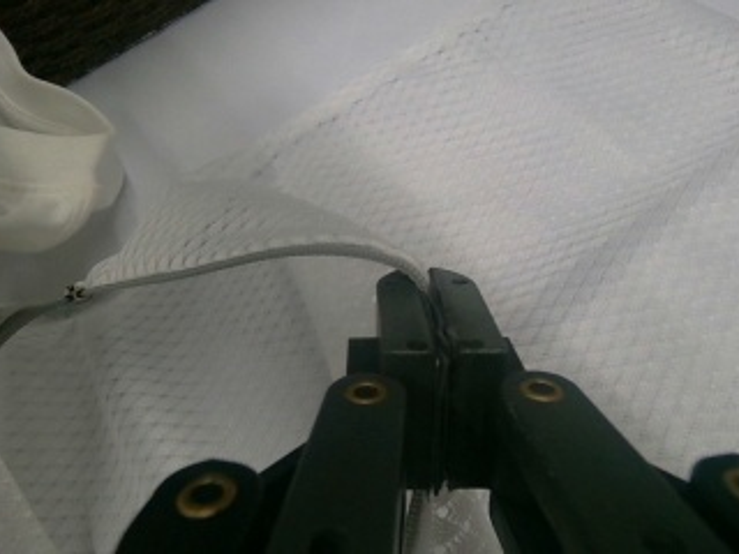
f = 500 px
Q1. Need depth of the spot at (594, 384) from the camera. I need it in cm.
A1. 16.3 centimetres

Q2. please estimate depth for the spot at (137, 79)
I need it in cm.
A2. 29.3 centimetres

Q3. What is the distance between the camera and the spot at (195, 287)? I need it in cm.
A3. 20.7 centimetres

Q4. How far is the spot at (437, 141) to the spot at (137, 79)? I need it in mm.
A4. 188 millimetres

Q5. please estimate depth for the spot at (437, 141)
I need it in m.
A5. 0.223 metres

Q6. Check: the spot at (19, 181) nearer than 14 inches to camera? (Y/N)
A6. Y

